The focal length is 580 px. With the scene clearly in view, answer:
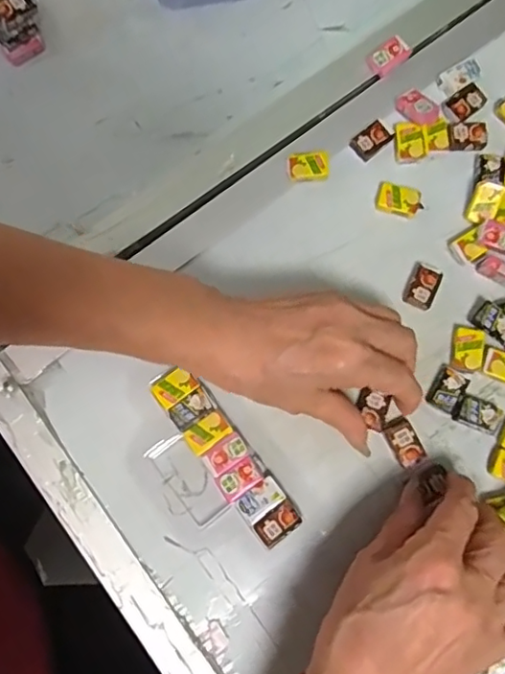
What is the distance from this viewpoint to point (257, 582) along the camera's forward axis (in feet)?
1.105

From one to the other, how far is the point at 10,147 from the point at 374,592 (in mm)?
354

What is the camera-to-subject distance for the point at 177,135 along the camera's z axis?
0.391 metres

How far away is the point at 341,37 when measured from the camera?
41.0 centimetres

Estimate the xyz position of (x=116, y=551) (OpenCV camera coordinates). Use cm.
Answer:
(-7.9, 12.5, 33.8)

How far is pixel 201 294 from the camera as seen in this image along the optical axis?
0.993 feet

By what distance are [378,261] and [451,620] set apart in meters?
0.207

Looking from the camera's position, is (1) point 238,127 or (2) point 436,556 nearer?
(2) point 436,556

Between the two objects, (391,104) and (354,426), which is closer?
(354,426)

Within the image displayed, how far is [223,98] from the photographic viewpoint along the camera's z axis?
39.7 centimetres

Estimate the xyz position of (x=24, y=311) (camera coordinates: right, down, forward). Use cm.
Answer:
(-10.9, -1.2, 27.9)

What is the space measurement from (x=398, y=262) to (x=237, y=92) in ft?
0.526

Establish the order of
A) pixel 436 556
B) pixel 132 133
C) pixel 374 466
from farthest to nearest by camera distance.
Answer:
1. pixel 132 133
2. pixel 374 466
3. pixel 436 556

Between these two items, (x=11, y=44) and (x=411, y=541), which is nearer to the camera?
(x=411, y=541)

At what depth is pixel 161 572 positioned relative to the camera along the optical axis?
33.7 cm

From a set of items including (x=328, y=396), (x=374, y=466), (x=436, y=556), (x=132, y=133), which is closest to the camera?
(x=436, y=556)

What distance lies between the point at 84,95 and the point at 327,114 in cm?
16.7

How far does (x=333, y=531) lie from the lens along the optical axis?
34.3cm

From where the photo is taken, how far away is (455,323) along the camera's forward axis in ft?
1.202

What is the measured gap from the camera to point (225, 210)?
381 mm

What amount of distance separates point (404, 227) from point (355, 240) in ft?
0.109

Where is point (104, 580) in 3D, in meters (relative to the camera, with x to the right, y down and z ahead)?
(-0.085, 0.140, 0.335)

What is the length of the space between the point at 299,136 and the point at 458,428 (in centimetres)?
21.6
